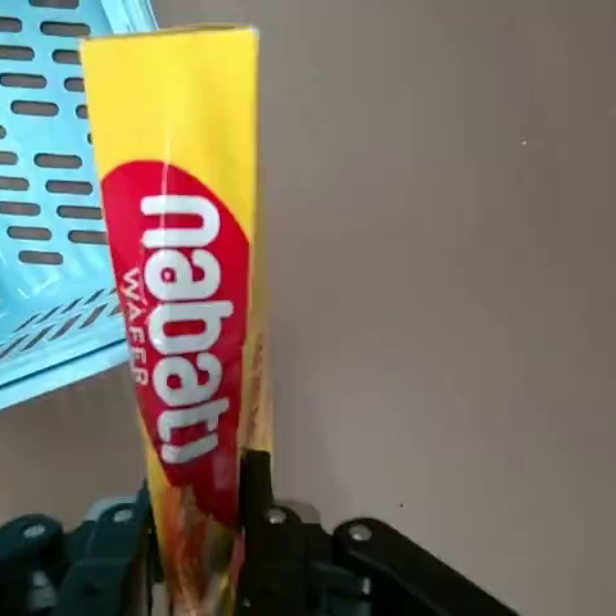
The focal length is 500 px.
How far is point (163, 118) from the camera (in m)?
0.08
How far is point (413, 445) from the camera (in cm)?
45.6
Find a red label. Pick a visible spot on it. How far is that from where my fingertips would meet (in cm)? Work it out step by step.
Where the fingertips would meet: pixel (214, 476), depth ≈ 15.6 cm
Red label: pixel (180, 249), depth ≈ 8.4 cm
Forward = object depth - fingertip depth = 8.4 - 15.6 = -7.2 cm
Right of the fingertips ≈ -0.2 cm
Down from the fingertips ≈ -6.2 cm
Distance = √(forward² + right² + down²) = √((-7.2)² + (-0.2)² + (-6.2)²) = 9.5 cm
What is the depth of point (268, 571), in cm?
8.5
